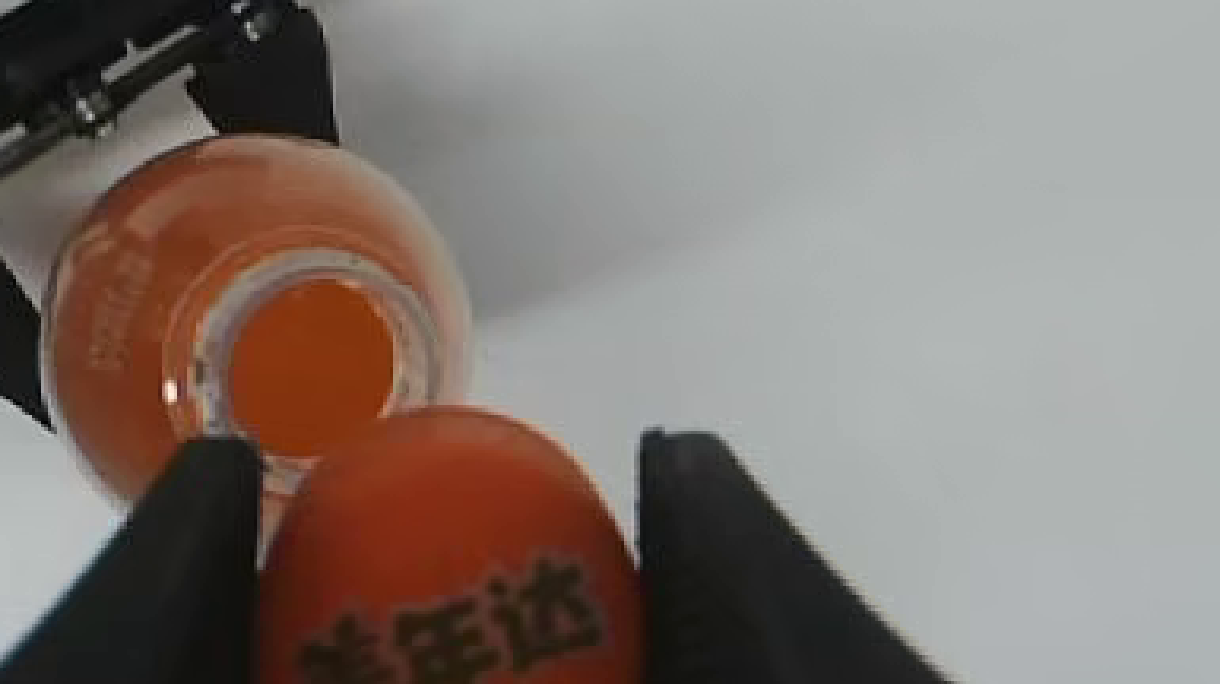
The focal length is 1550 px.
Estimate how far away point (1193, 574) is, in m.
0.449
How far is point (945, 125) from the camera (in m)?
0.437
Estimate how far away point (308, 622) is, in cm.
10.9
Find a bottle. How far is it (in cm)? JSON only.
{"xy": [255, 289], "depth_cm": 17.4}
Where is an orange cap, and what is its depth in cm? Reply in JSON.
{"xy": [451, 615], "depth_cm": 10.8}
